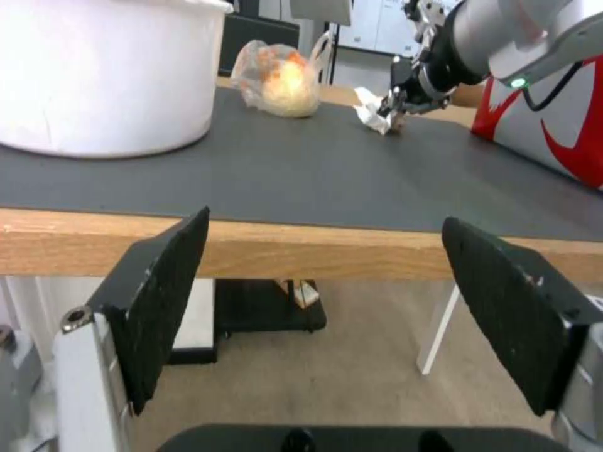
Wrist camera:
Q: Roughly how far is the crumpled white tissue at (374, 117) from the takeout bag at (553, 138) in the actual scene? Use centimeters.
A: Roughly 24.1 cm.
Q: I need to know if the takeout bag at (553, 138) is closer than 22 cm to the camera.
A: No.
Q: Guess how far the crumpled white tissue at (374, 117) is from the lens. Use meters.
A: Roughly 0.433 m.
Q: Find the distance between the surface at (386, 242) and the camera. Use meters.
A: Roughly 0.203 m.
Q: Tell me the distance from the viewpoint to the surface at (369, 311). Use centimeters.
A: Roughly 143.9 cm.
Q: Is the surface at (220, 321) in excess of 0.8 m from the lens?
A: Yes.
